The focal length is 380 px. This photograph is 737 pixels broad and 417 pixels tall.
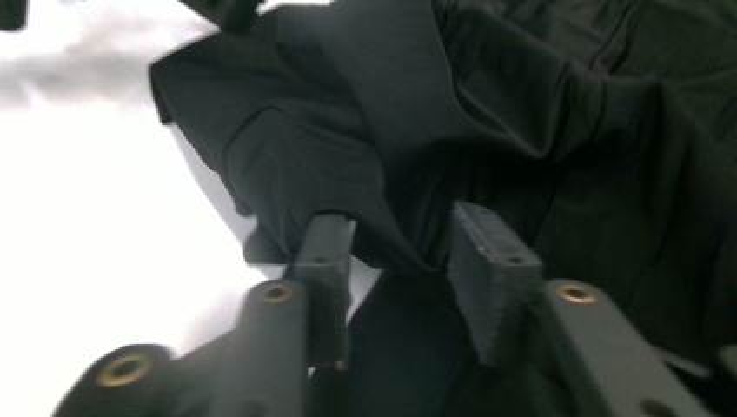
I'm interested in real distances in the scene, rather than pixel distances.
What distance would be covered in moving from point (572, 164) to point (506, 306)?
0.100 metres

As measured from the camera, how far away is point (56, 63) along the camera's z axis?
235 millimetres

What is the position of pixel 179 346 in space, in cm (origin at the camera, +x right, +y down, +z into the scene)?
(-7.1, 5.3, 14.3)

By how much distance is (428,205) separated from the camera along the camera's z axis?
14.6 cm

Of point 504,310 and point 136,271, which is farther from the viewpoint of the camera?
point 136,271

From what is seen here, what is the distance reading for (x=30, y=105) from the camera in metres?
0.216

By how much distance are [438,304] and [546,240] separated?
0.148 ft

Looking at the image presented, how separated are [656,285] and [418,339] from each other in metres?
0.091

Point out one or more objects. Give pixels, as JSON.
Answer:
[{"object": "fabric", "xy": [391, 235]}]

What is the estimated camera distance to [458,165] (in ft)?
0.486

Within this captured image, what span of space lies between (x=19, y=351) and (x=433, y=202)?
0.544 feet

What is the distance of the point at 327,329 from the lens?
0.233 ft

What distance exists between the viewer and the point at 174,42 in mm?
237

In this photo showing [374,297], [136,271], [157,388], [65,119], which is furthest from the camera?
[65,119]

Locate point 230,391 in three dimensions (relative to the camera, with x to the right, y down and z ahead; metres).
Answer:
(-0.017, 0.023, 0.048)

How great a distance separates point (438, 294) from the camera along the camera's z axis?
0.119 meters

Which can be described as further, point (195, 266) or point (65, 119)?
point (65, 119)

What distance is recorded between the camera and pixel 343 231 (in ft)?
0.285
